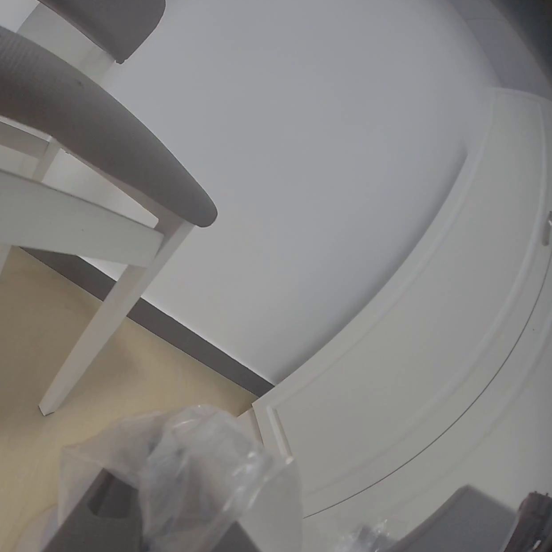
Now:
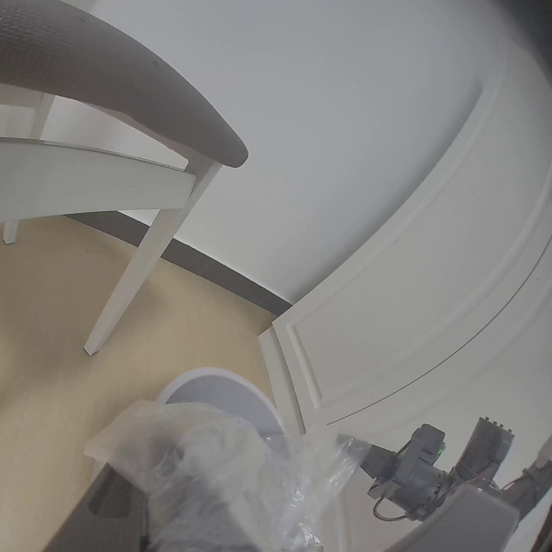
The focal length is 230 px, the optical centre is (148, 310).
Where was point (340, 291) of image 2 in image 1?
[324, 371]
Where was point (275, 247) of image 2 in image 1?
[258, 325]
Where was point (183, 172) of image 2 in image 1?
[152, 230]
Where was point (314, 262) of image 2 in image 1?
[298, 342]
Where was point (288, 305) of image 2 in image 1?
[270, 386]
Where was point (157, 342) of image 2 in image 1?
[122, 413]
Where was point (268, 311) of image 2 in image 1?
[249, 392]
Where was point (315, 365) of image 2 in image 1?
[296, 451]
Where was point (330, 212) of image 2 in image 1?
[315, 292]
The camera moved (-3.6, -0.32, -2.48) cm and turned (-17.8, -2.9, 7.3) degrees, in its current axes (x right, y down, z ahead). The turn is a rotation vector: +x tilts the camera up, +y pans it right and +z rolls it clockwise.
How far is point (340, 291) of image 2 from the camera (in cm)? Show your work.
In image 1: (324, 371)
Lens distortion: too large to triangulate
Estimated depth: about 55.0 cm
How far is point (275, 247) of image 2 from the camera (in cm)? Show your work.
In image 1: (258, 325)
Lens distortion: too large to triangulate
Estimated depth: about 77.8 cm
